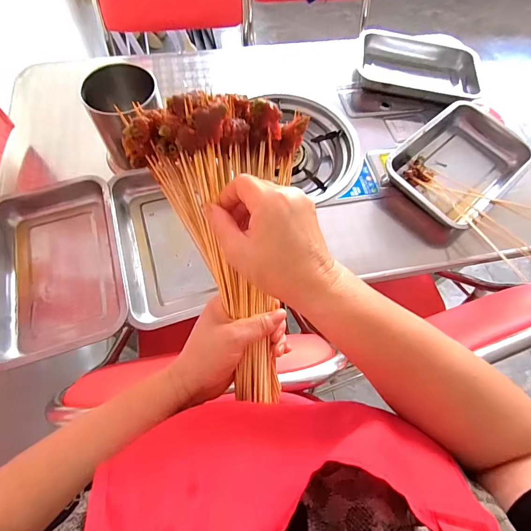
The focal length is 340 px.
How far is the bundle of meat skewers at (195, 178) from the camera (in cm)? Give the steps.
Edges: (270, 102), (239, 400)
True size ≈ 28.6 cm
Apparent size = sqrt((270 - 239)^2 + (400 - 102)^2) = 300 px
Distance = focal length * true size / apparent size = 340 * 28.6 / 300 = 32.4 cm
